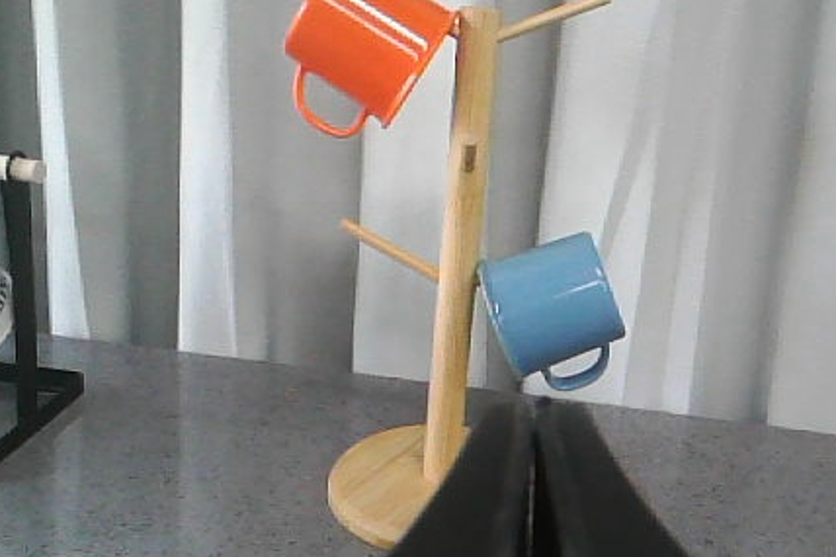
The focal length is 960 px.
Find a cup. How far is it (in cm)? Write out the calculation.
Position in the image: (545, 294)
Opposite edges: (496, 337), (612, 296)
Apparent size = sqrt((612 - 496)^2 + (337 - 296)^2) = 123 px
True size ≈ 6.8 cm
Distance = focal length * true size / apparent size = 960 * 6.8 / 123 = 53.1 cm
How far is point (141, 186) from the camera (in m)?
0.739
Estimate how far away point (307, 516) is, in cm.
54.9
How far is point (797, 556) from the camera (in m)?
0.556
